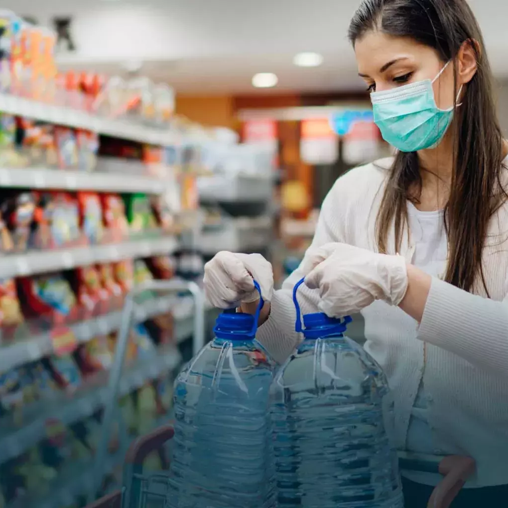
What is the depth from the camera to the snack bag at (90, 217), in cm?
403.1
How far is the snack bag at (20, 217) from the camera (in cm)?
341.8
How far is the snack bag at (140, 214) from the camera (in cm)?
467.2
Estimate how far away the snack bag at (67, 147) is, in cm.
375.0
